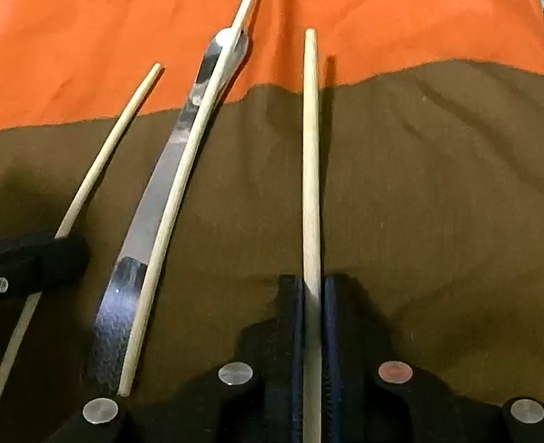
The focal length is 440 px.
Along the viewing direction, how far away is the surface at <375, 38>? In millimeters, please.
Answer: I'd estimate 161 millimeters.
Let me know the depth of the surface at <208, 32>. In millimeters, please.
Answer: Close to 192 millimeters.
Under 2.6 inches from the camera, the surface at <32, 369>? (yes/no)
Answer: No.
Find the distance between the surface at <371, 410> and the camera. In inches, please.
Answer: That's 3.0 inches.
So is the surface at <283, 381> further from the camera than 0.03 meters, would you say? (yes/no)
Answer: Yes.
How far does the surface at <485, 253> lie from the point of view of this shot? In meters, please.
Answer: It's roughly 0.118 meters from the lens.
